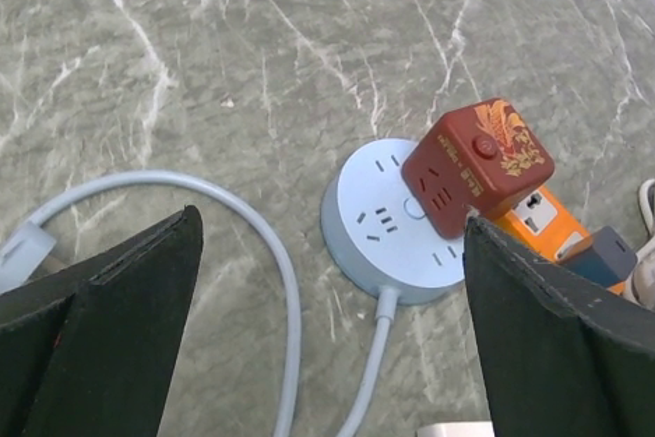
Operator: Told to pick the object farther left in the photo, which should the robot choose: the orange power strip at <543, 221> or the round light-blue socket at <390, 228>?
Robot: the round light-blue socket
Operator: Someone sees this photo reflected in a mirror. Which half, left or right, should they look at to find the red cube adapter at <478, 165>?
Robot: left
Operator: Reading the image from its left edge, does the orange power strip at <543, 221> come later than the round light-blue socket at <390, 228>?
Robot: yes
